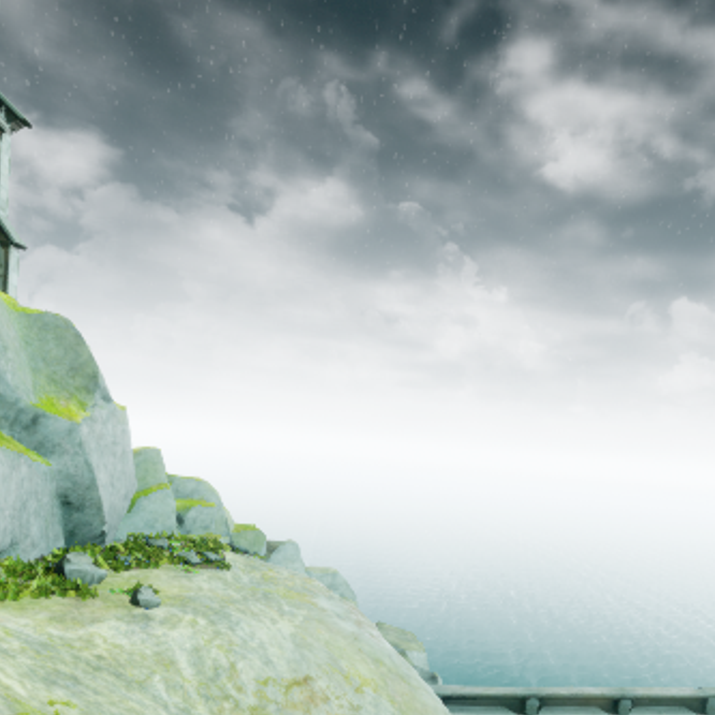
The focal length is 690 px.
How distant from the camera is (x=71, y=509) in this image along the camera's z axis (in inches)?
812

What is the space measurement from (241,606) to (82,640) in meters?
4.66

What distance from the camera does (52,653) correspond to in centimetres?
1244

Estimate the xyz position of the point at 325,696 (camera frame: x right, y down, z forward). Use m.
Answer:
(-0.77, 8.17, 15.72)

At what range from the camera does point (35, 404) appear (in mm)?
20500

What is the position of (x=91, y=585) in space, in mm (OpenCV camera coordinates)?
(-6373, 5745, 17638)

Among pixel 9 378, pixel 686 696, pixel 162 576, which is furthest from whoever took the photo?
pixel 686 696

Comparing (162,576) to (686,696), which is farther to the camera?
(686,696)

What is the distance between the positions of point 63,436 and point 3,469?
2627 millimetres

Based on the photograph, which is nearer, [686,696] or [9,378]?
[9,378]

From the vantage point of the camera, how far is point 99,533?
20943 mm

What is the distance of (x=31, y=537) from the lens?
63.0ft

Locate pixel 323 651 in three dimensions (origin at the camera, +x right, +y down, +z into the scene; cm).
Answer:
(-88, 783, 1756)

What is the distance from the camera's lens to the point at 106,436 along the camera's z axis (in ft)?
71.6

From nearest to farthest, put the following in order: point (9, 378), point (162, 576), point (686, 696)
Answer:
point (162, 576) < point (9, 378) < point (686, 696)

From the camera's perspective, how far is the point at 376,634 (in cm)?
2095

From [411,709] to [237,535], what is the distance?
12304 mm

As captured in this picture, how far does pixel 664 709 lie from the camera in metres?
23.0

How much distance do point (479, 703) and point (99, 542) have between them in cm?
1381

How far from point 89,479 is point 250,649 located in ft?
25.3

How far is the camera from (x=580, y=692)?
906 inches

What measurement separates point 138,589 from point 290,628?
4.02 meters
